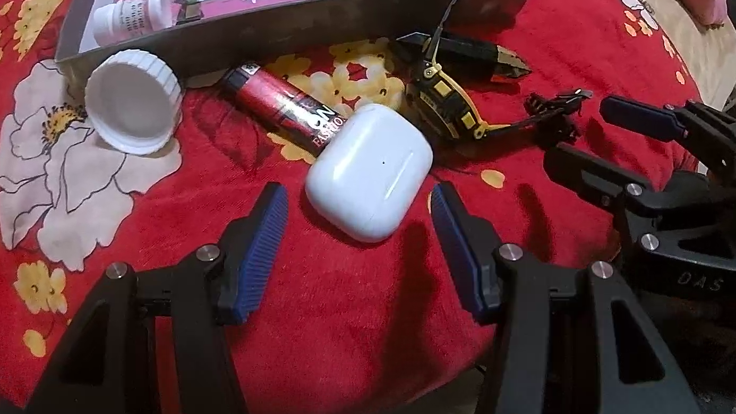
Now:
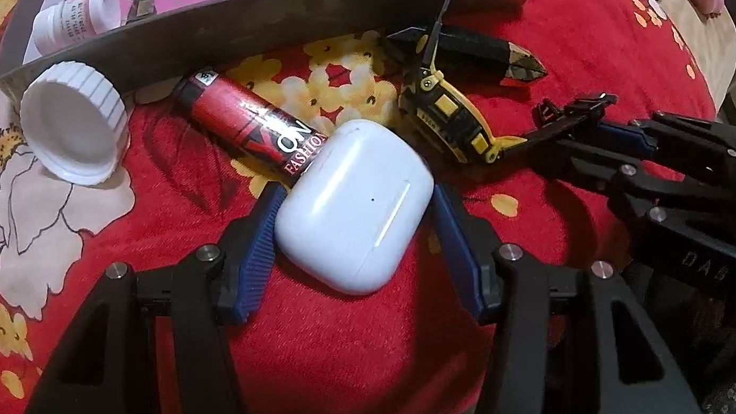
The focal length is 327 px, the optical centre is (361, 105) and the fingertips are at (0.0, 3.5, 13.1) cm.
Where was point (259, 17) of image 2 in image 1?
[292, 23]
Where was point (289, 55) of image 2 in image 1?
[316, 54]
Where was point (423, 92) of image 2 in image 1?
[425, 79]
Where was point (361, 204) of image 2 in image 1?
[374, 165]
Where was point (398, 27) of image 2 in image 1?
[405, 32]
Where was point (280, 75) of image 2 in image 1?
[309, 70]
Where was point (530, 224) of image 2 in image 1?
[514, 196]
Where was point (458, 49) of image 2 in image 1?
[455, 50]
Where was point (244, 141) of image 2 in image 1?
[280, 118]
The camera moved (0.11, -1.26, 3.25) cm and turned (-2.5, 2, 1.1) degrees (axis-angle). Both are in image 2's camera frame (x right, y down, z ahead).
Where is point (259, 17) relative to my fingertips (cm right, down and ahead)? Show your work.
Same point in image 1: (292, 23)
Lens distortion: too large to triangulate
Depth by eye ≈ 12.1 cm
Right of the camera ≈ -4.0 cm
Down from the camera ≈ -3.4 cm
From the fingertips = (right, down, depth) − fingertips = (-4.0, -3.4, 12.1) − (0.0, 3.5, 13.1) = (-4.0, -6.9, -1.0) cm
Would the fingertips close on that exact spot? no
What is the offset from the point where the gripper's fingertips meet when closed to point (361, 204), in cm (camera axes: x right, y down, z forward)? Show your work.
Same point in image 1: (374, 165)
Lens distortion: small
Corrected for the turn = (374, 165) rotated by (2.5, -2, -1.1) degrees = (364, 150)
Parallax in y = 150 − 204 = -54 px
Pixels from centre = 150 − 105 = 45 px
Depth = (focal length × move down − pixels from centre × move ahead) / parallax = (327 × (-1.26) − 45 × 3.25) / (-54) = (-412.02 − 146.25) / (-54) = -558.27 / (-54) = 10.3 cm
Right of the camera = (x − centre x) × depth / focal length = (361 − 361) × 10.3 / 327 = 0.0 cm
Down from the camera = (y − centre y) × depth / focal length = (204 − 105) × 10.3 / 327 = 3.1 cm
From the fingertips = (right, down, depth) − fingertips = (0.0, 3.1, 10.3) − (0.0, 3.5, 13.1) = (0.0, -0.4, -2.8) cm
Would the fingertips close on that exact spot? maybe
